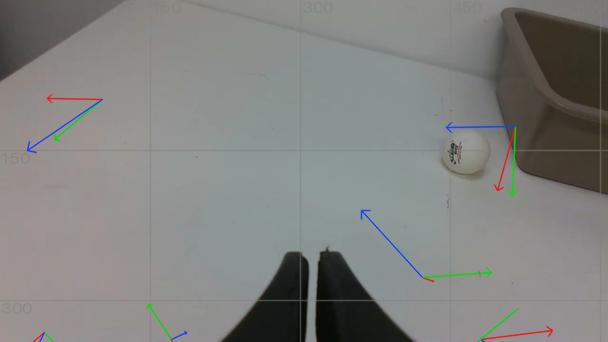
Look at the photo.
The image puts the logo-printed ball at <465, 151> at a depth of 14.6 inches.
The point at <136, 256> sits 10.5 inches from the camera.
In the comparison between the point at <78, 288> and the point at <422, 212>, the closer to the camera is the point at <78, 288>.
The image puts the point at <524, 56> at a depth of 15.3 inches.
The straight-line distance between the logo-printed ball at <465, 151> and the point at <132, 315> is 11.2 inches.
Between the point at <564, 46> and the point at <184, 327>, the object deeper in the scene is the point at <564, 46>.
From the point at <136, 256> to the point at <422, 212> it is 8.4 inches.
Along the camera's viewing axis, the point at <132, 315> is 9.4 inches out.
